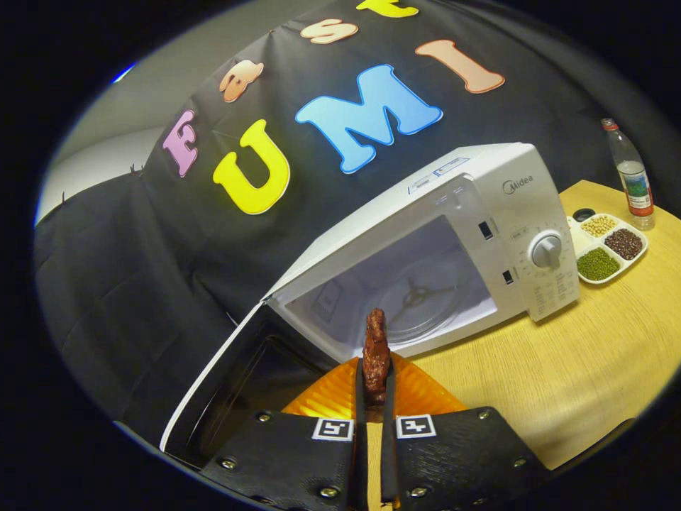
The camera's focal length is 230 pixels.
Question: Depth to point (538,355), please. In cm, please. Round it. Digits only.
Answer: 18

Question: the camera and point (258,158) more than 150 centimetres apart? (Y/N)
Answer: N

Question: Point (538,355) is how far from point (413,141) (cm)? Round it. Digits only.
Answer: 61

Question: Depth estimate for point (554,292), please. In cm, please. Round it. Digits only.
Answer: 18

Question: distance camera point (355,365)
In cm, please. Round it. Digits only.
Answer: 12

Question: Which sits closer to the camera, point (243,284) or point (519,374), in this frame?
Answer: point (519,374)

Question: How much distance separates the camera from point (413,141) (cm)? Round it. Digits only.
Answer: 53

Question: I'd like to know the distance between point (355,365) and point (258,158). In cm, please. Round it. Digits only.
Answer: 77

